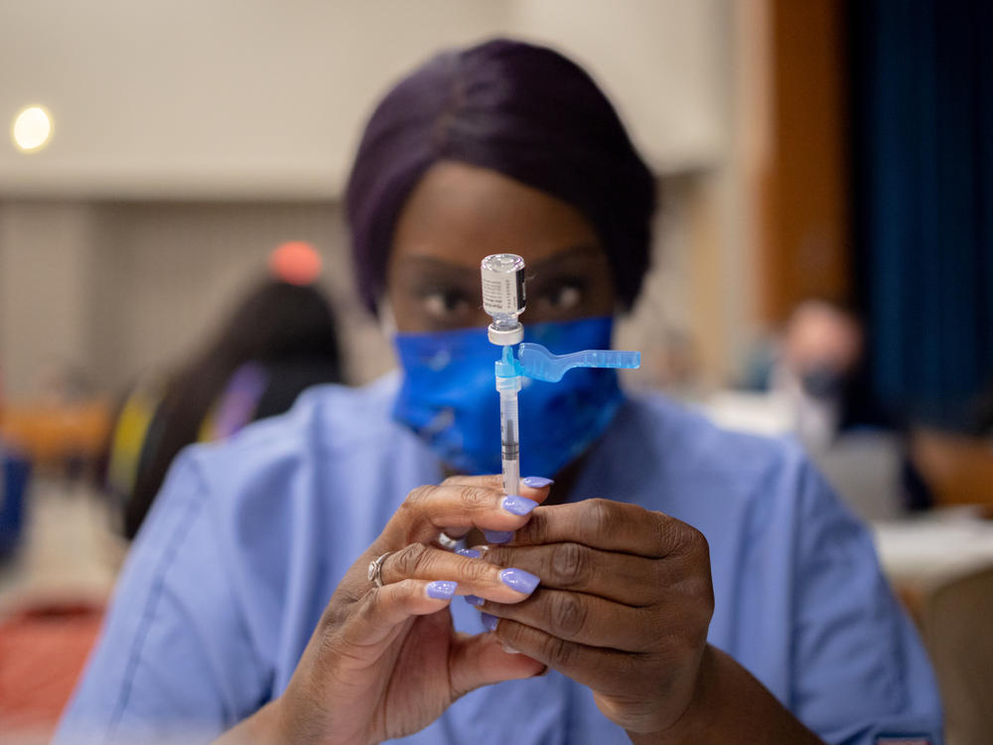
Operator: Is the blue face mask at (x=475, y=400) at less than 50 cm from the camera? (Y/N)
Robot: N
